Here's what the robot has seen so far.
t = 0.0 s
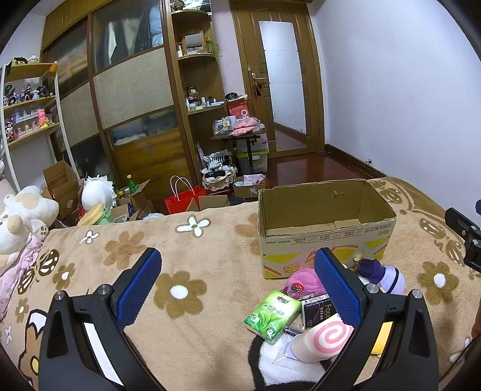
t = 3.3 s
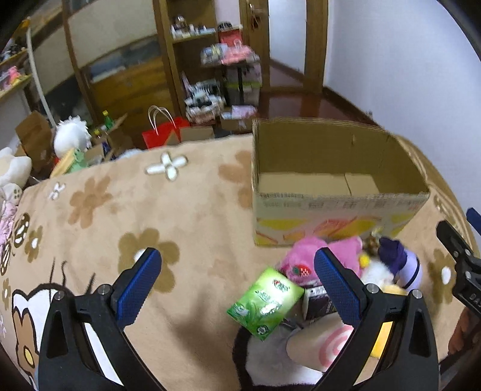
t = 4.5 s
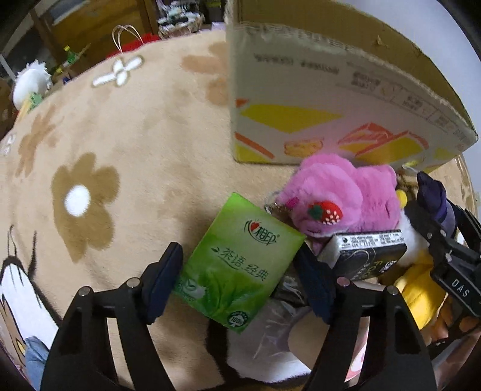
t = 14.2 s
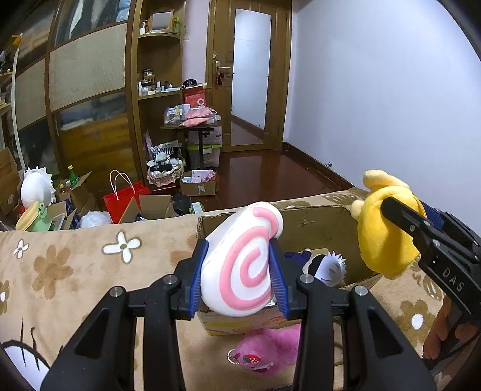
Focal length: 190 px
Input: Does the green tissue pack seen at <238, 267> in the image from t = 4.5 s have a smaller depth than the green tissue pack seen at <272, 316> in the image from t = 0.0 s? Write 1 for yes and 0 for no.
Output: 1
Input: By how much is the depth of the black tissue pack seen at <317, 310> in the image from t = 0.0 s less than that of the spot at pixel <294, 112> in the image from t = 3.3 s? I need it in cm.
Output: 126.5
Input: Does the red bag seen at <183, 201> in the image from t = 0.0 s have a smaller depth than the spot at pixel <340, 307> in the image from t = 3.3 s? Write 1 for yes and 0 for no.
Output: 0
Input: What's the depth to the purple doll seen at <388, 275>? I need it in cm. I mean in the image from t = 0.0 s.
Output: 19.8
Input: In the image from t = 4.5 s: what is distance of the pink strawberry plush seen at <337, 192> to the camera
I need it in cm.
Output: 9.5
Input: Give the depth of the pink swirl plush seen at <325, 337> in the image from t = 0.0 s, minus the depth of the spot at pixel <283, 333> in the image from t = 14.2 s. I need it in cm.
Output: -3.0
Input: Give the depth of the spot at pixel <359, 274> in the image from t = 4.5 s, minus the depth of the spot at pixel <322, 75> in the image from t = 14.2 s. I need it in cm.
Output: -122.9
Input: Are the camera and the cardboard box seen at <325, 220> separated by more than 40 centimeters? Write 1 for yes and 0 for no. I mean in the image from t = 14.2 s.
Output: 0
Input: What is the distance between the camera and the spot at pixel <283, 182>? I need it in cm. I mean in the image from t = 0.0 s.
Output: 162.0
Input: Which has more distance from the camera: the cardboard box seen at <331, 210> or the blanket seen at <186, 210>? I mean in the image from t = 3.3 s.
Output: blanket
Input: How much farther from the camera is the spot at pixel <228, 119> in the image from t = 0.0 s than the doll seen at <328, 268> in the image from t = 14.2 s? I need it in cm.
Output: 105.0
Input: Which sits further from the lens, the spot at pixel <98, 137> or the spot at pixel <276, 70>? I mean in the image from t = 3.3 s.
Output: spot at pixel <276, 70>
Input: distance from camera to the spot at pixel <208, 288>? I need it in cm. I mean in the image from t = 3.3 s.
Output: 21.6
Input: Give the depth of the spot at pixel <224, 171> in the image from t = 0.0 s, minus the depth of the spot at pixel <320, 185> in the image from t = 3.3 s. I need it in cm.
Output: 107.7
